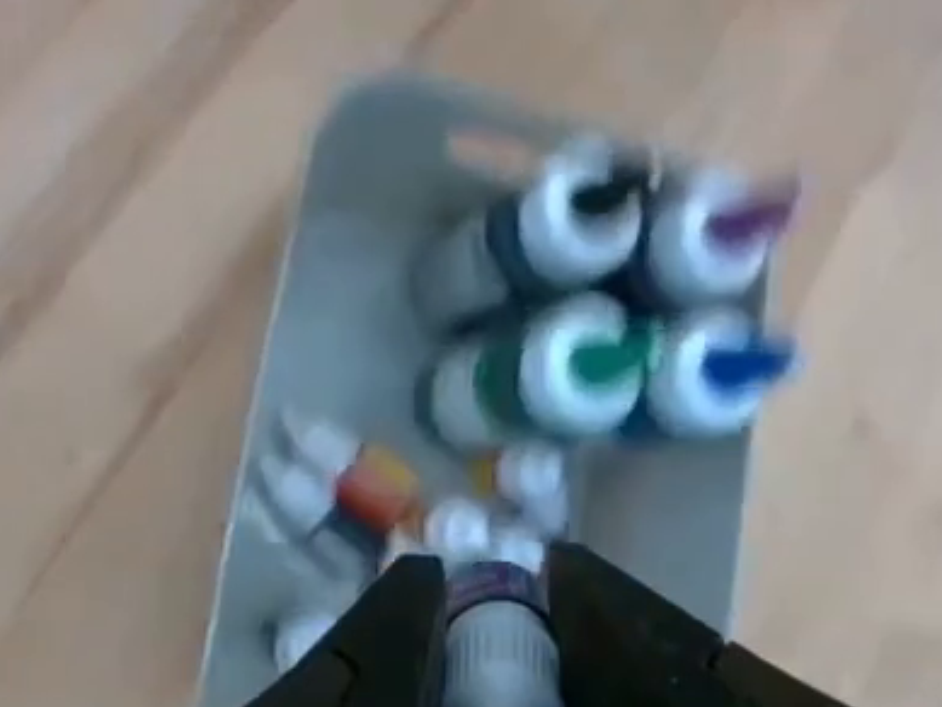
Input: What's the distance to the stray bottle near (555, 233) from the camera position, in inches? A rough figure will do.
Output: The depth is 7 inches.
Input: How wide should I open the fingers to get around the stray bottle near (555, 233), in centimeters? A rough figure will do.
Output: Something like 3 centimeters.
